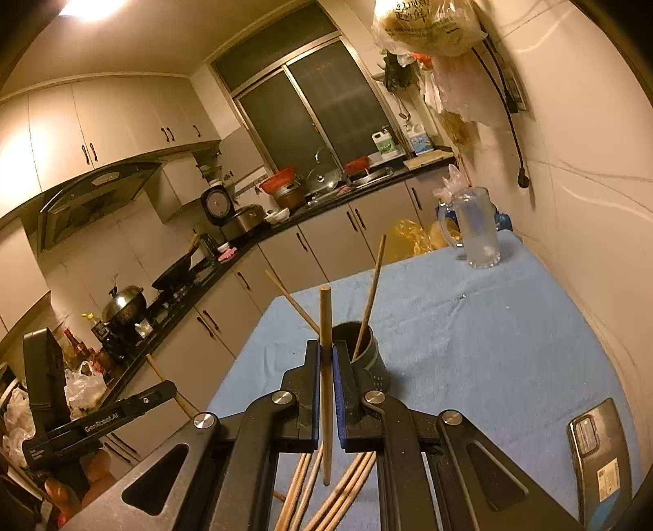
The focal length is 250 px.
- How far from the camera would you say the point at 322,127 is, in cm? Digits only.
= 176.3
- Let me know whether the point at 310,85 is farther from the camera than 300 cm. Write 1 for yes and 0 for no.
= 0
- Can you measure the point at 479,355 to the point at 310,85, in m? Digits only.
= 2.161
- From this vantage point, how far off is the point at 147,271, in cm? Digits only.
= 139.6
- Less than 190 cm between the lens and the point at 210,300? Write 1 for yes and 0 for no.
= 1
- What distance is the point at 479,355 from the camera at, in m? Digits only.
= 0.289
